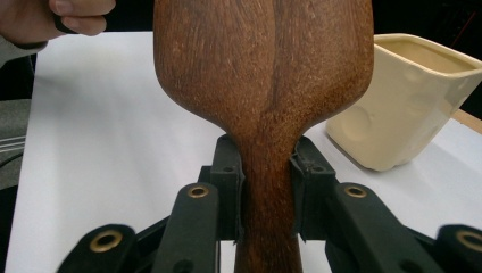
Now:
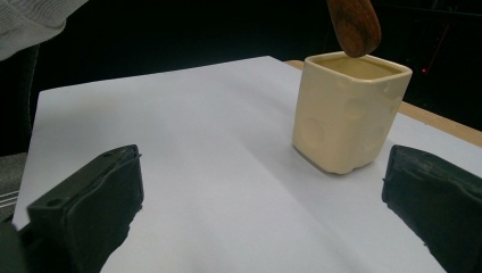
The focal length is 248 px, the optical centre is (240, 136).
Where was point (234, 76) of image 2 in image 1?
hidden
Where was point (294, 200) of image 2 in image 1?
hidden
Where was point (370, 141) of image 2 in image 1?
[418, 140]
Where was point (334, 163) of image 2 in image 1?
[375, 159]
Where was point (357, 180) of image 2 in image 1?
[394, 179]
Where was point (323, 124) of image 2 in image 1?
[372, 116]
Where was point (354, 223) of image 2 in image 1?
hidden
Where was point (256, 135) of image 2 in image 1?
hidden
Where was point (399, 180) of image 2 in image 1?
on the gripper
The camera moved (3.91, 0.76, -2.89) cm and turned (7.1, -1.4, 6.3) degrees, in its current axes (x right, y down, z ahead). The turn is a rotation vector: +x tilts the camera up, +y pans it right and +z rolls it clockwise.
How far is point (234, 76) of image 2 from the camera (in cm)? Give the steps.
Same point in image 1: hidden, so can't triangulate
Estimated depth ~ 51.1 cm
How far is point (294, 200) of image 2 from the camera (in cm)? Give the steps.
Same point in image 1: hidden, so can't triangulate
Estimated depth ~ 23.8 cm
